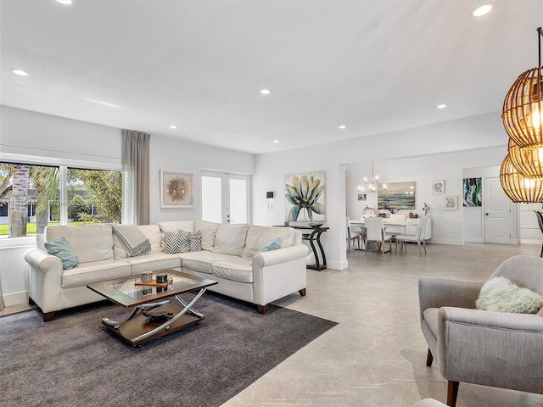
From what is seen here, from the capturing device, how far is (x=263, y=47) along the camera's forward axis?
2.28 metres

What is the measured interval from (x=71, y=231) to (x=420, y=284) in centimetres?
424

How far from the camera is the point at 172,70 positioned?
269 centimetres

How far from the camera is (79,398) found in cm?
188

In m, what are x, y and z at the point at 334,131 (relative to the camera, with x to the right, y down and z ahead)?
(1.10, -1.24, 4.93)

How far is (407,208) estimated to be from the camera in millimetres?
9531

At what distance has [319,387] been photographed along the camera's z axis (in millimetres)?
1983

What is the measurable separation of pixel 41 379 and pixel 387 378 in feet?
8.33

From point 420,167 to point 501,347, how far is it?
349 inches

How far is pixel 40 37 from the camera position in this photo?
7.03ft

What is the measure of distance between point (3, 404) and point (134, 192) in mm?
3373

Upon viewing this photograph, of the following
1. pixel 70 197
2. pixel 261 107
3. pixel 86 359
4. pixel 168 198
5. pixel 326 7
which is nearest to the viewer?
pixel 326 7

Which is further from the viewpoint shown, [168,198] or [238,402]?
[168,198]

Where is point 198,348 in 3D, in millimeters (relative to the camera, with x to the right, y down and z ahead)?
(-644, 1284, 2523)

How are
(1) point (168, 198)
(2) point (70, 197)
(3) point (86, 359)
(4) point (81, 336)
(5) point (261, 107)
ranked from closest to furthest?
(3) point (86, 359), (4) point (81, 336), (5) point (261, 107), (2) point (70, 197), (1) point (168, 198)

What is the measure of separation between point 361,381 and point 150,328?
1.94 m

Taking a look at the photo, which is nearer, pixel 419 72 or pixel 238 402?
pixel 238 402

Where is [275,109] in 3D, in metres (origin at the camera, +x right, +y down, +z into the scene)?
(0.05, -1.25, 3.79)

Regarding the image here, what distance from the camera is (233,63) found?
2.53m

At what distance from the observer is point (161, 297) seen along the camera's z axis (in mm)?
2570

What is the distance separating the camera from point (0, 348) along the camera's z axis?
8.38 ft

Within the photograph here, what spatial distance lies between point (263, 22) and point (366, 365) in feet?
8.75

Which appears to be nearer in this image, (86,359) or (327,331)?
(86,359)
